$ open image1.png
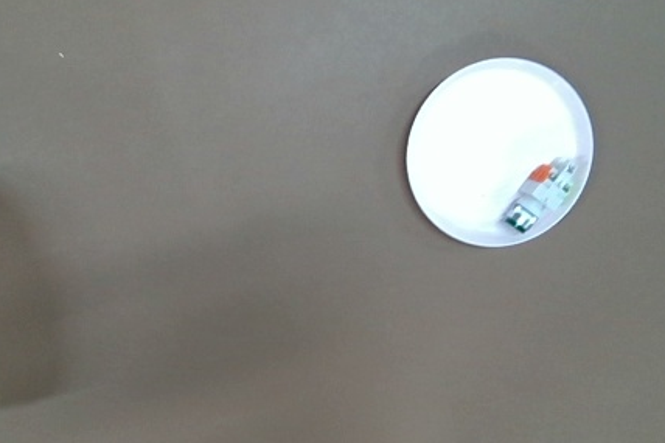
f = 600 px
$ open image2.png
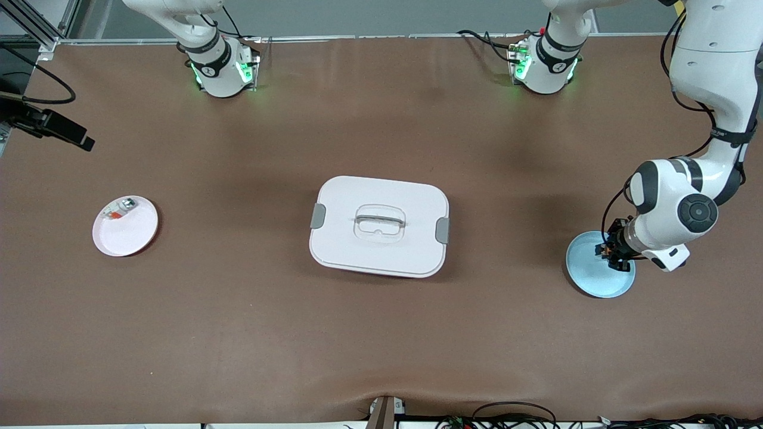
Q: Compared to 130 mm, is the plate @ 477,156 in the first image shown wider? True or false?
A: true
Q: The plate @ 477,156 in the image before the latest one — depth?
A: 607 mm
